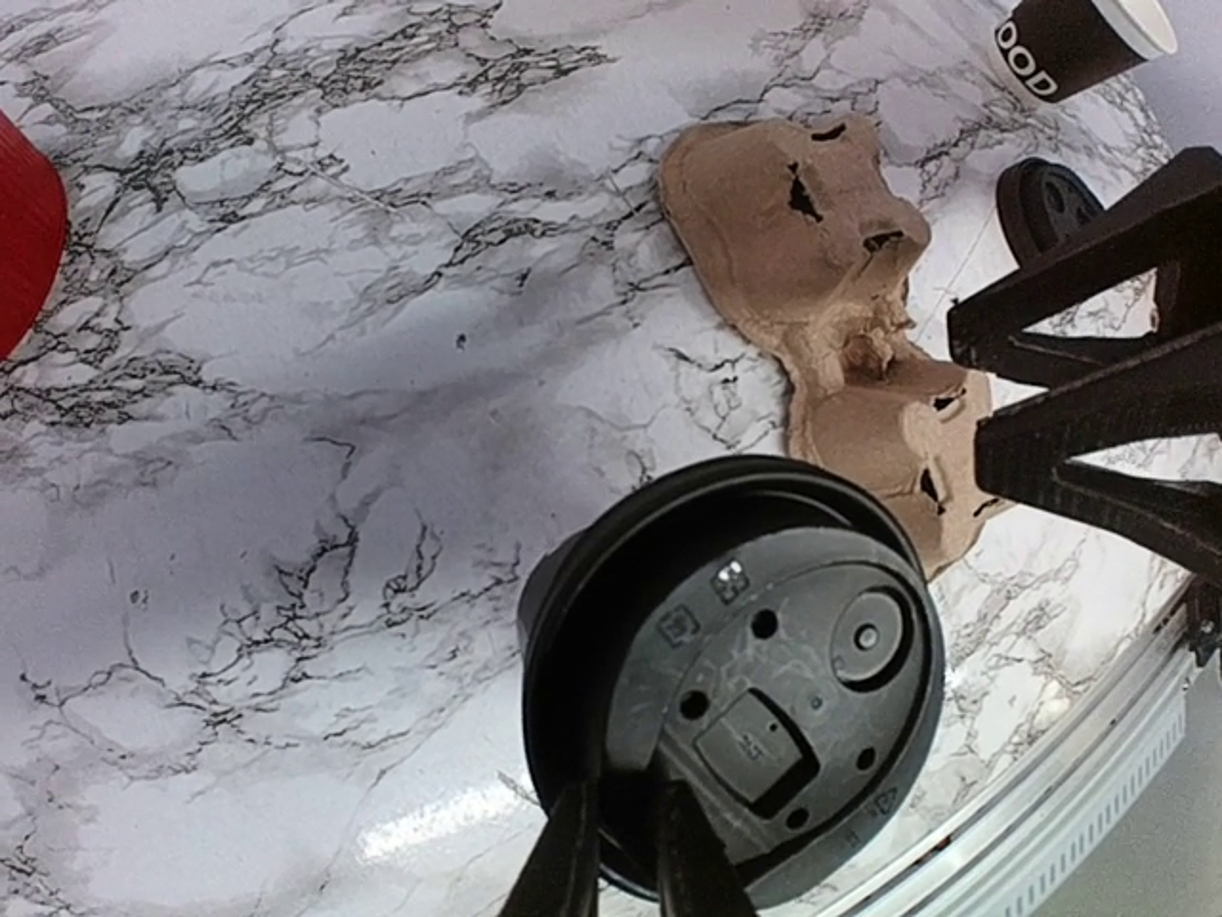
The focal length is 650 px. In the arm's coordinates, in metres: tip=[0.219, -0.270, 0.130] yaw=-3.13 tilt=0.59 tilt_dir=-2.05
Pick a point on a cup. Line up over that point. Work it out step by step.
Cup: pixel (1054, 48)
Where the gripper would land: (628, 806)
Error right in the picture ≈ 0.296 m
Error up in the picture ≈ 0.318 m
Picture right, in the arm's axes = (cos(yaw), sin(yaw)) = (cos(-3.13), sin(-3.13)) = (-1.000, -0.012)
Picture up, in the arm's axes = (-sin(yaw), cos(yaw)) = (0.012, -1.000)
Move = error right × picture right + error up × picture up = 0.296 × (-1.000, -0.012) + 0.318 × (0.012, -1.000) = (-0.292, -0.322) m
New position = tip + move = (0.219, -0.270) + (-0.292, -0.322) = (-0.073, -0.592) m
Length of the move = √((-0.292)² + (-0.322)²) = 0.435 m
Lined up before moving (within 0.02 m)? 0.435 ≥ 0.02, so no
